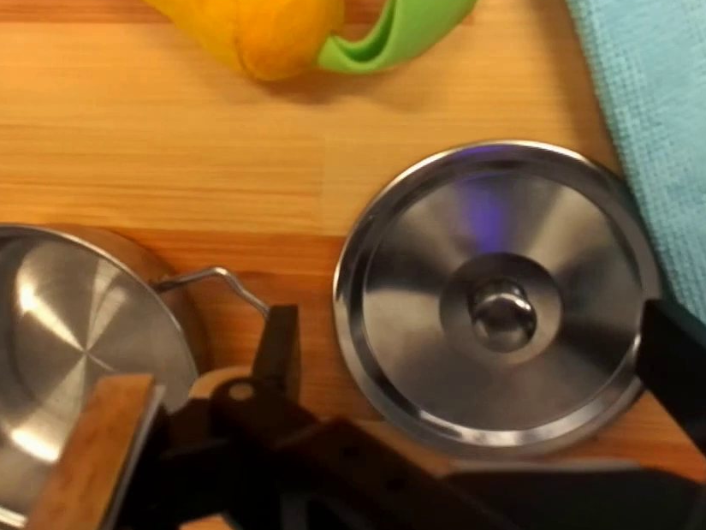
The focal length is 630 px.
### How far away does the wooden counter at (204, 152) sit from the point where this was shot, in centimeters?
Roughly 19.1 centimeters.

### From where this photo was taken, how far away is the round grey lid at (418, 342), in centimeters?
Roughly 19.5 centimeters.

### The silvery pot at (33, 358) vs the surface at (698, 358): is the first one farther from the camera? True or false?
True.

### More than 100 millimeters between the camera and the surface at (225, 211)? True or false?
True.

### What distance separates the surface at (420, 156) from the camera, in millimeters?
Roughly 182 millimeters.

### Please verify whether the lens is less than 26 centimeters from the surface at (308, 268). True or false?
True.

